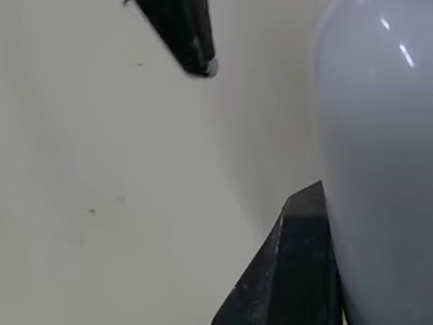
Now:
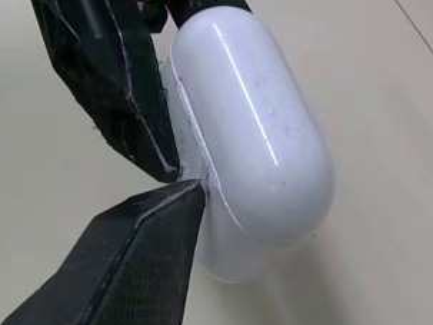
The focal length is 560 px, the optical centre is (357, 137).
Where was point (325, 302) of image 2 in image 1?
hidden
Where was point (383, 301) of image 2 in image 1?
hidden
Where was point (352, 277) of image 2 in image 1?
hidden
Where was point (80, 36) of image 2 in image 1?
moved
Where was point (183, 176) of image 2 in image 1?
on the gripper
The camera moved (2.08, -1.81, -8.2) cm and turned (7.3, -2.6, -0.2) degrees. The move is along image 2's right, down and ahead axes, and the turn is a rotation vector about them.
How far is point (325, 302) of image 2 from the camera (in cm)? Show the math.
In image 1: hidden, so can't triangulate
Depth by eye ≈ 26.5 cm
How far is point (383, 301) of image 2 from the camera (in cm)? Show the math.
In image 1: hidden, so can't triangulate
Depth by eye ≈ 27.1 cm
